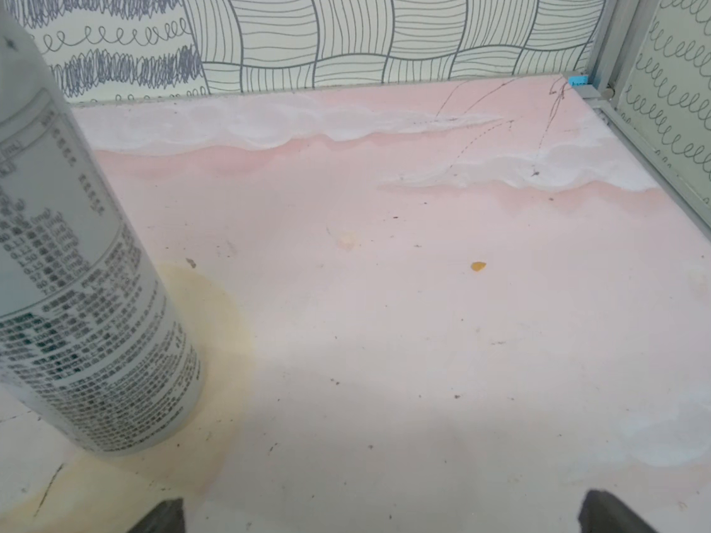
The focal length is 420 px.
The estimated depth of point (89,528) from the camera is 16.3 centimetres.
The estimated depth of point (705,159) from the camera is 33.8 centimetres.
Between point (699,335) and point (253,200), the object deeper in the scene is point (253,200).
